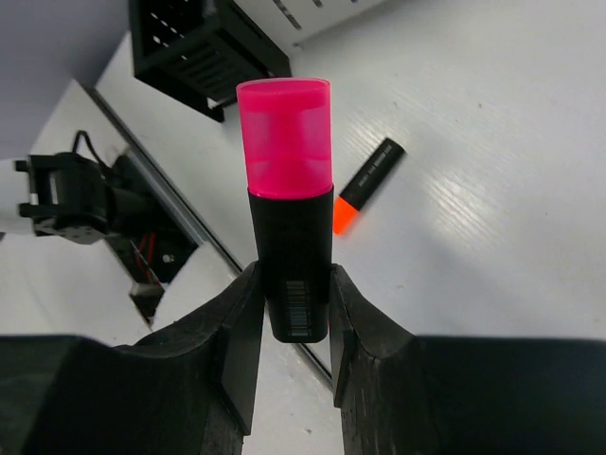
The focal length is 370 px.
please estimate depth for the spot at x=298, y=406
Roughly is fine. Tell me briefly. That's 370mm.
Give the depth of the spot at x=395, y=282 relative to the camera. Roughly is fine. Tell me briefly. I'd say 347mm.
In this image, which is closer: the spot at x=555, y=87 or the spot at x=303, y=113? Tell me briefly. The nearer one is the spot at x=303, y=113.
How far from the camera would you say the spot at x=121, y=104 is? Roughly is fine. Tell me briefly. It's about 554mm away.
How far away from the viewer does the spot at x=574, y=162 sit? Roughly is fine. Tell me briefly. Roughly 295mm.
Determine whether the spot at x=285, y=60 is located at a distance greater than 800mm from the camera. No.
